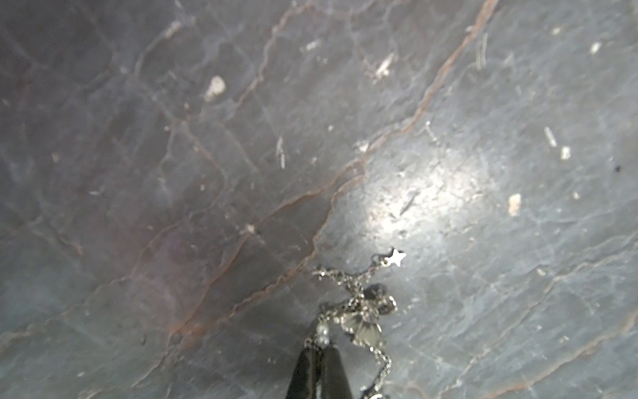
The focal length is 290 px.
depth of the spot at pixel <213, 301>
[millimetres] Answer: 84mm
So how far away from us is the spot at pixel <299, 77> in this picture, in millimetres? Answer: 70mm
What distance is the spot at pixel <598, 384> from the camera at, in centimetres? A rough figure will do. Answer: 11cm
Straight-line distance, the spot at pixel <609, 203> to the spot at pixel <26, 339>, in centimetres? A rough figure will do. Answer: 18cm
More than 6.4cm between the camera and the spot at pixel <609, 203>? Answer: yes
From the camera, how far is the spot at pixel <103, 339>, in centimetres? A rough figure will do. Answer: 8cm
